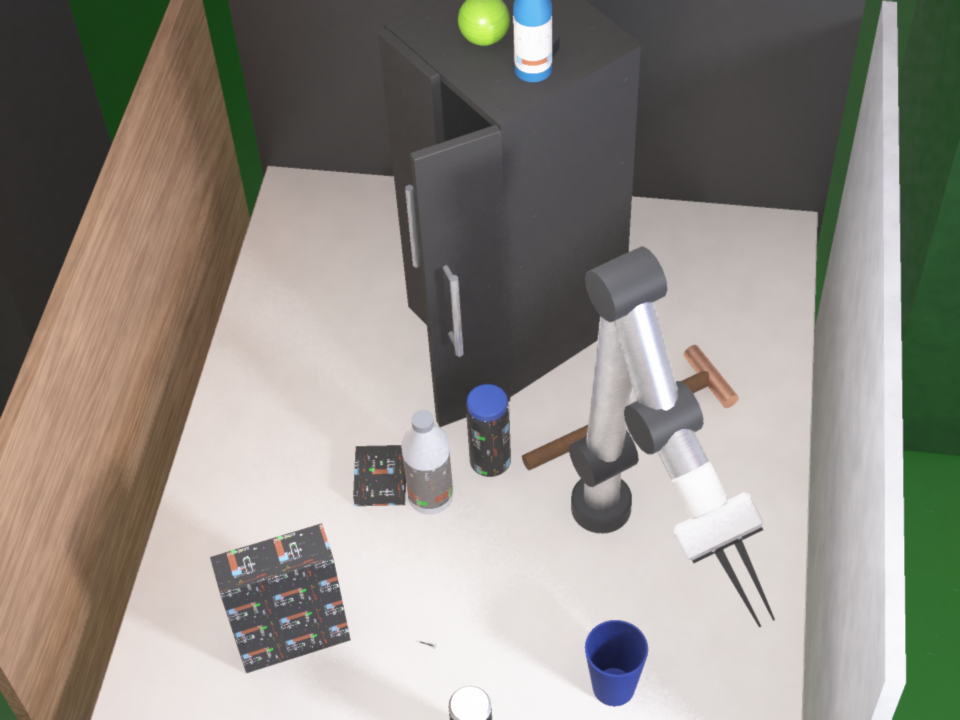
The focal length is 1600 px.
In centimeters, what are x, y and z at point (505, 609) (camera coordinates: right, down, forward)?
(3.5, 34.1, 218.9)

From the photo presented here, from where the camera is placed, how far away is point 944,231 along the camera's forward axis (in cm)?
270.2

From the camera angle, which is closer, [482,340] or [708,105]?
[482,340]

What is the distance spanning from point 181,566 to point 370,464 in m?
0.30

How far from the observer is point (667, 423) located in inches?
74.25

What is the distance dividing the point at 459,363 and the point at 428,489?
18.6 cm

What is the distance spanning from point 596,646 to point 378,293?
0.74 metres

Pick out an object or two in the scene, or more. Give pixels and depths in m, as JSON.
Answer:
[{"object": "box", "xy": [379, 476], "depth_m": 2.297}]

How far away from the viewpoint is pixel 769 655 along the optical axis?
6.997 ft

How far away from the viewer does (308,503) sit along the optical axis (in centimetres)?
230.5

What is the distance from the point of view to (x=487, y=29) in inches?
79.27

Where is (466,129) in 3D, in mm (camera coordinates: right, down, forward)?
(-20, -334, 2319)

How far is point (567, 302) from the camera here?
2337mm

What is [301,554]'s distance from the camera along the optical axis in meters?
2.00

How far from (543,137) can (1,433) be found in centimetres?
76.0

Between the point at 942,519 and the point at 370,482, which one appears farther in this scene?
the point at 942,519

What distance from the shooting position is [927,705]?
2873 millimetres

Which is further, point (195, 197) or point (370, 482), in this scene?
point (195, 197)
